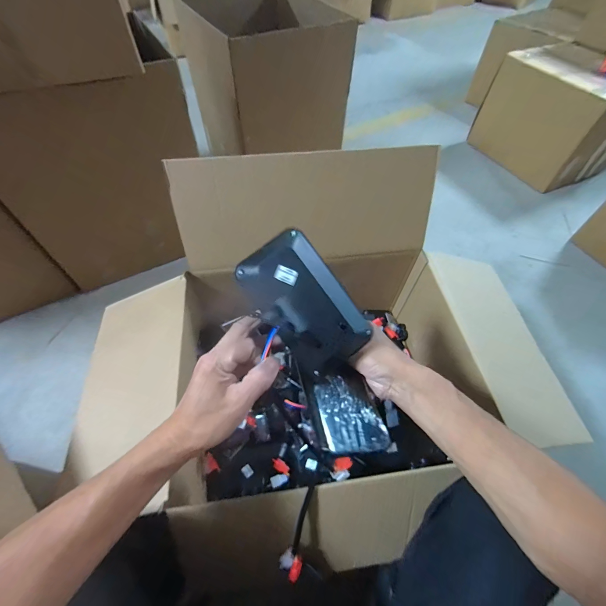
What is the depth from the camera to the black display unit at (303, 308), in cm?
34.5
